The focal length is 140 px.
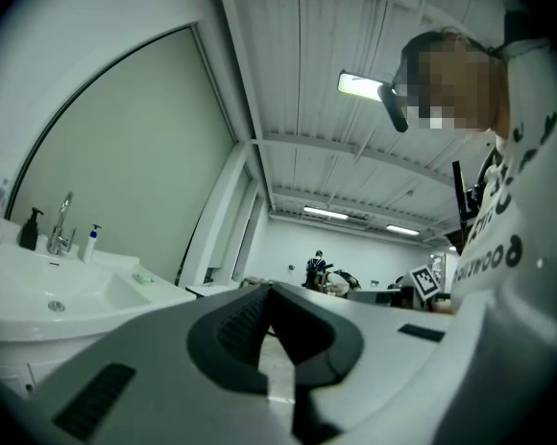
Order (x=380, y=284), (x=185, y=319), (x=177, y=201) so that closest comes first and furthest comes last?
(x=185, y=319) → (x=177, y=201) → (x=380, y=284)

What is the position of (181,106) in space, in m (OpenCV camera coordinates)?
(-0.773, -0.922, 0.814)

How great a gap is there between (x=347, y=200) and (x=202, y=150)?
10.128 ft

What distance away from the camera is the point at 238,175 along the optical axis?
1.870m

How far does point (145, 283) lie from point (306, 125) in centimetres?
223.5

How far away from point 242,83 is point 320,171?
1890 millimetres

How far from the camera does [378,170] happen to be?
209.1cm

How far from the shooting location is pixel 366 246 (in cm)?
408.1

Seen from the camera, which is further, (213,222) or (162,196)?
(213,222)

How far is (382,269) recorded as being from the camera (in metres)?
3.887

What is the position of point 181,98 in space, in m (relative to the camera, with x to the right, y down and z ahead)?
(-0.766, -0.983, 0.775)

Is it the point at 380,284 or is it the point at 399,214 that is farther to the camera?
the point at 380,284

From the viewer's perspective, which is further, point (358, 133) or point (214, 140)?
point (358, 133)

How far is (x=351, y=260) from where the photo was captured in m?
3.980

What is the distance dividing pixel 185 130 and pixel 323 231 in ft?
13.253

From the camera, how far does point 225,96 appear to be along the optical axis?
118.1cm

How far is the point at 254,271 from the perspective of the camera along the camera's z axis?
3.815 meters

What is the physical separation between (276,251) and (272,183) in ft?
6.220

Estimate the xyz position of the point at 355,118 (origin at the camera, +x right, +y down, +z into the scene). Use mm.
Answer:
(957, -1252, 1410)

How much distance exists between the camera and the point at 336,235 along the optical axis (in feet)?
13.753

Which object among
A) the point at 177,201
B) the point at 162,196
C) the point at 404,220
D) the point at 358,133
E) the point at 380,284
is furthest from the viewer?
the point at 380,284

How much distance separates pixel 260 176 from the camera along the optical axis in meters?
2.745

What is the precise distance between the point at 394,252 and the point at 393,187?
2.787 metres
